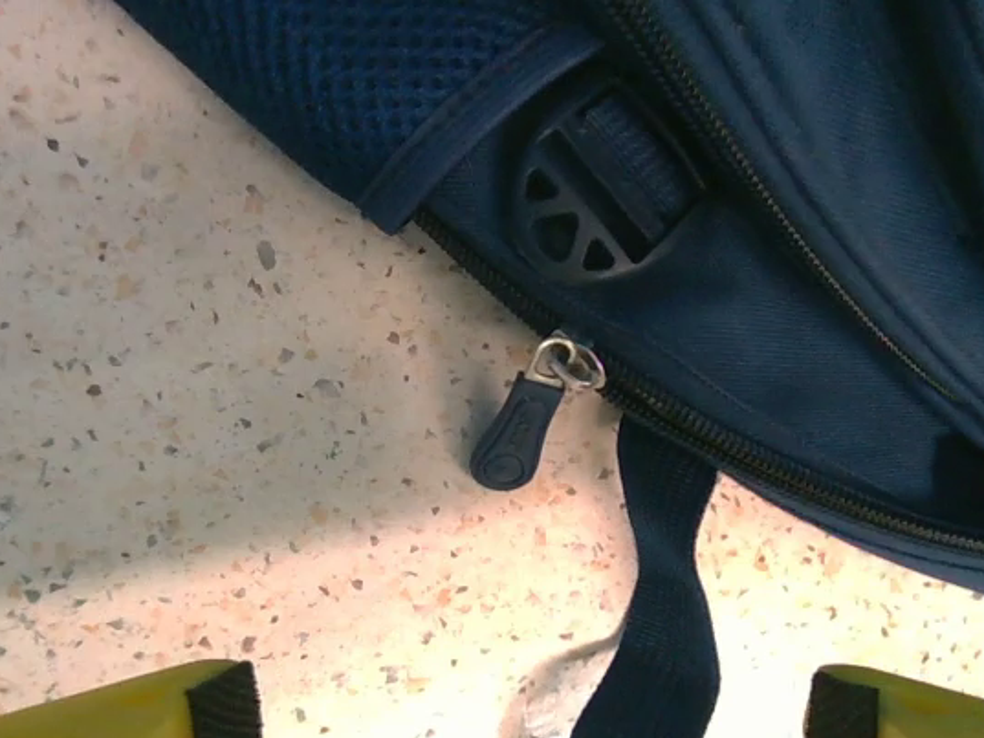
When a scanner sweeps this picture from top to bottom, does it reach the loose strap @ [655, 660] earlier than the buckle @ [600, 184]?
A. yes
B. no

B

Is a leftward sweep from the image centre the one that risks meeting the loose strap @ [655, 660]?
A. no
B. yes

A

